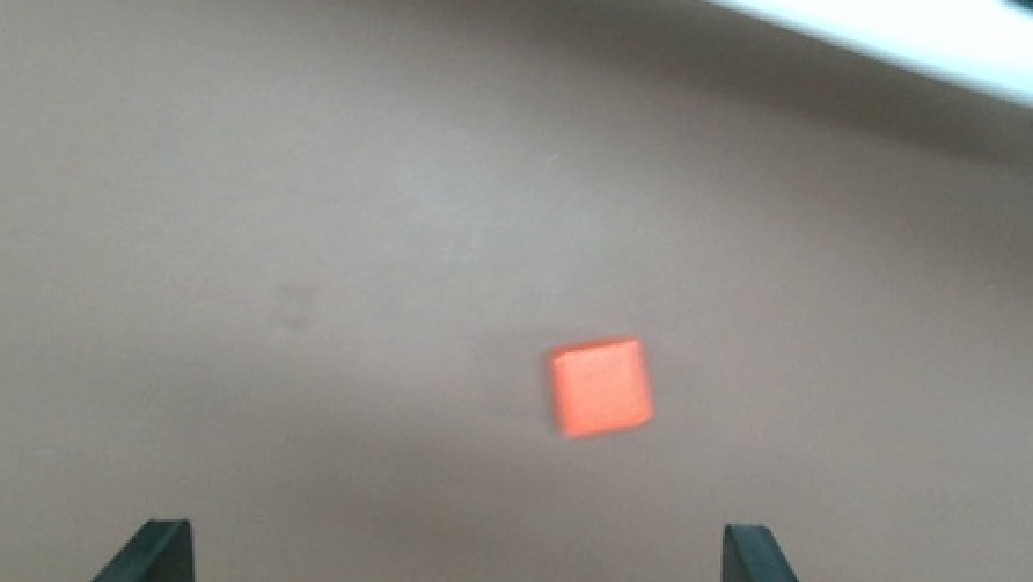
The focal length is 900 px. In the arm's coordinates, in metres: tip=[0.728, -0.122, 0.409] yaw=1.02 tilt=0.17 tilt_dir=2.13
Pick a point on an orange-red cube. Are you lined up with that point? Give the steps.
Orange-red cube: at (598, 388)
Where the gripper would land: (453, 344)
Error right in the image ≈ 0.087 m
Error up in the image ≈ -0.024 m
Image right, in the arm's axes = (cos(yaw), sin(yaw)) = (cos(1.02), sin(1.02)) = (0.523, 0.852)
Image up, in the arm's axes = (-sin(yaw), cos(yaw)) = (-0.852, 0.523)
Move = error right × image right + error up × image up = 0.087 × (0.523, 0.852) + (-0.024) × (-0.852, 0.523) = (0.066, 0.062) m
Target = tip + move = (0.728, -0.122) + (0.066, 0.062) = (0.794, -0.060) m
Distance to move = √(0.066² + 0.062²) = 0.091 m
Lined up (within 0.02 m)? 0.091 ≥ 0.02, so no
